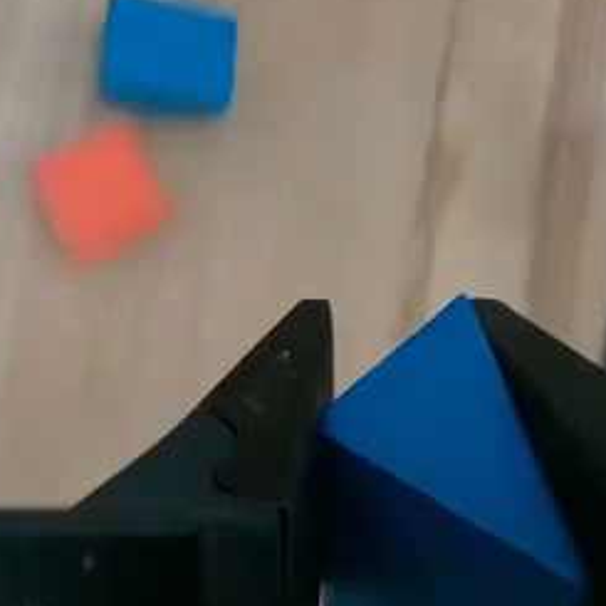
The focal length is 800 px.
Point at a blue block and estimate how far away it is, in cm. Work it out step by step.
Location: (164, 75)
Edge pixels: (101, 46), (234, 60)
Apparent span = √((234 - 101)² + (60 - 46)²) = 134 px
True span ≈ 3.6 cm
Distance from the camera = focal length · true span / apparent span = 800 · 3.6 / 134 = 21.5 cm
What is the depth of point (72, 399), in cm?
21.4
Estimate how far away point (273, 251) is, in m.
0.24
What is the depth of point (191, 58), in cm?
22.1
